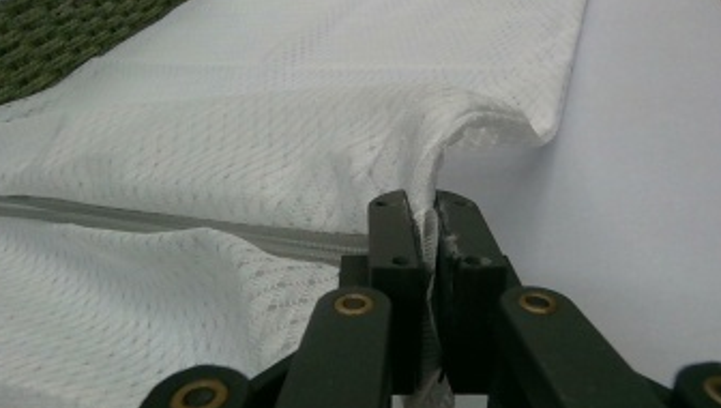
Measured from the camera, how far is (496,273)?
76 millimetres

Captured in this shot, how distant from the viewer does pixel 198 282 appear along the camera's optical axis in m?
0.18

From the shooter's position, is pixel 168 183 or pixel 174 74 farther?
pixel 174 74

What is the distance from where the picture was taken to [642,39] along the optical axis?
0.27 metres

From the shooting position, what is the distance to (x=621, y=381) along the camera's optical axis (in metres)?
0.05

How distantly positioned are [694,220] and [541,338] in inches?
5.79

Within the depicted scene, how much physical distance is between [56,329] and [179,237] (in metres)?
0.06

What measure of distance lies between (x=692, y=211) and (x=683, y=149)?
0.131 feet

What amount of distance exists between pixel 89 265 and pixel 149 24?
0.33 meters

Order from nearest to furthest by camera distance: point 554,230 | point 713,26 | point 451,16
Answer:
1. point 554,230
2. point 713,26
3. point 451,16

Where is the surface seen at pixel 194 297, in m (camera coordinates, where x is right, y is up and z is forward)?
(-0.063, -0.036, 0.183)

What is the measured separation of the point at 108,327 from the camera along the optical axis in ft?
0.63

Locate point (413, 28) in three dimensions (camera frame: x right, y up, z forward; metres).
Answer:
(0.039, 0.127, 0.340)

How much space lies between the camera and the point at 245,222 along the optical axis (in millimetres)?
183

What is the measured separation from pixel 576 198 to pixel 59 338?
217 millimetres

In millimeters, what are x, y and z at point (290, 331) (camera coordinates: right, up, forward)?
(-23, -42, 154)

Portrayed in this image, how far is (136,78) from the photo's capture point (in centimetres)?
37.3

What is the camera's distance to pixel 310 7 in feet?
1.38

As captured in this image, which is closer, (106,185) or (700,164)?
(700,164)

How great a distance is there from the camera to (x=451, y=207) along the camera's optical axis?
103mm

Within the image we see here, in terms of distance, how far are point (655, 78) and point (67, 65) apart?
42.6 centimetres

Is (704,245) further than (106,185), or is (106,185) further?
(106,185)

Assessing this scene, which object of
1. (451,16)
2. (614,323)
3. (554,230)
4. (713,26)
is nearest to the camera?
(614,323)
